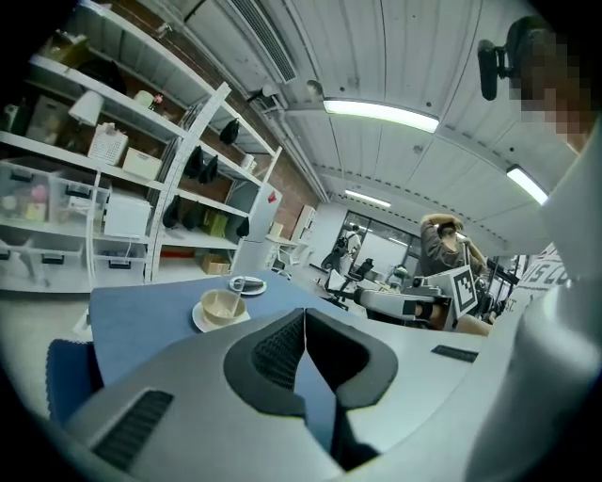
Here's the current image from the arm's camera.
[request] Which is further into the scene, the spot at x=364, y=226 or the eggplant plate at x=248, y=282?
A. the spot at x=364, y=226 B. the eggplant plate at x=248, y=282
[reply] A
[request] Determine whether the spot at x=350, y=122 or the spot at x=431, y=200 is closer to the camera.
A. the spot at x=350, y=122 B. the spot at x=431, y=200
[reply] A
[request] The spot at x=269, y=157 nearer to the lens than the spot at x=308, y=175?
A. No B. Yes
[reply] B
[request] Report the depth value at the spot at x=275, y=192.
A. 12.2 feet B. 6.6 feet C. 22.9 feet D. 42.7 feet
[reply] B
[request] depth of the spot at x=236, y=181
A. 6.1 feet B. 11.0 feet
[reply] A
